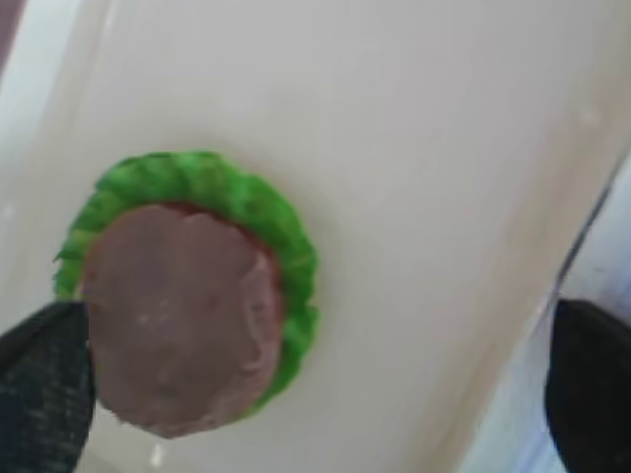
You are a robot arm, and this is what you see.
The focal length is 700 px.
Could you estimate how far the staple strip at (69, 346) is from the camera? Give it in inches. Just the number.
Not in view
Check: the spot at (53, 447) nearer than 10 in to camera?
Yes
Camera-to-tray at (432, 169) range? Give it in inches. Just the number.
10.8
